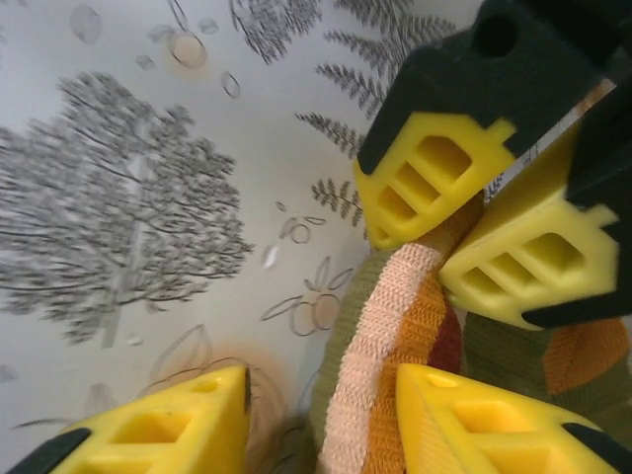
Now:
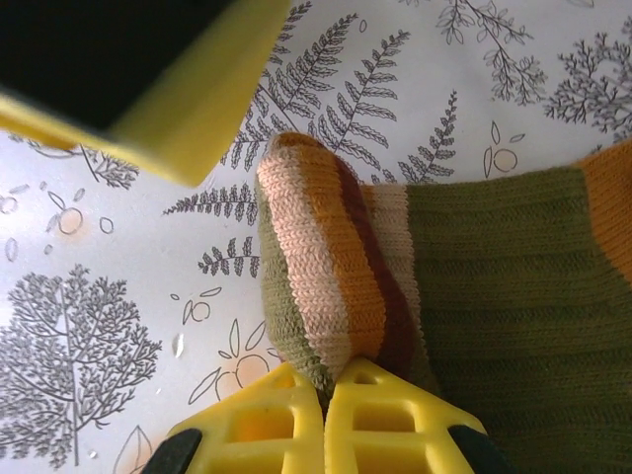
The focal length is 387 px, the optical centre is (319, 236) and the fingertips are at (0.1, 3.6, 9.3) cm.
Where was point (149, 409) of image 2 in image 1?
[220, 311]
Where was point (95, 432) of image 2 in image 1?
[145, 314]
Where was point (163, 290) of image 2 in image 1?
[271, 193]
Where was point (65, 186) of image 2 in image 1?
[194, 2]
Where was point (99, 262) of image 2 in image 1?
[208, 120]
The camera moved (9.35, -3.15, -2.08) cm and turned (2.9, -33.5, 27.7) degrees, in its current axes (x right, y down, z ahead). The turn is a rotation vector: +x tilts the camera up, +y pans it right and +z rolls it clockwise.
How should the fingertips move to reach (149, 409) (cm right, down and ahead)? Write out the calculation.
Same point in image 1: (220, 311)
Lens distortion: small
With the camera's turn undone = (220, 311) rotated by (-2.9, 33.5, -27.7) degrees = (501, 318)
Parallax in x = 501 - 149 = 352 px
Pixels from centre = 501 - 319 = 182 px
Depth = (focal length * move right - pixels from centre * move ahead) / parallax = (387 * 9.35 - 182 * (-2.08)) / 352 = (3618.45 - (-378.56)) / 352 = 3997.01 / 352 = 11.4 cm
Right of the camera = (x - centre x) * depth / focal length = (149 - 319) * 11.4 / 387 = -5.0 cm
Down from the camera = (y - centre y) * depth / focal length = (409 - 236) * 11.4 / 387 = 5.1 cm
Offset = (right, down, depth) - fingertips = (-5.0, 5.1, 11.4) - (0.1, 3.6, 9.3) = (-5.1, 1.5, 2.1) cm
Between the fingers? no
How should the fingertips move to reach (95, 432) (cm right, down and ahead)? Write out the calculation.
Same point in image 1: (145, 314)
Lens distortion: small
With the camera's turn undone = (145, 314) rotated by (-2.9, 33.5, -27.7) degrees = (432, 346)
Parallax in x = 432 - 95 = 337 px
Pixels from centre = 432 - 319 = 113 px
Depth = (focal length * move right - pixels from centre * move ahead) / parallax = (387 * 9.35 - 113 * (-2.08)) / 337 = (3618.45 - (-235.04)) / 337 = 3853.49 / 337 = 11.4 cm
Right of the camera = (x - centre x) * depth / focal length = (95 - 319) * 11.4 / 387 = -6.6 cm
Down from the camera = (y - centre y) * depth / focal length = (432 - 236) * 11.4 / 387 = 5.8 cm
Offset = (right, down, depth) - fingertips = (-6.6, 5.8, 11.4) - (0.1, 3.6, 9.3) = (-6.7, 2.2, 2.1) cm
Between the fingers? no
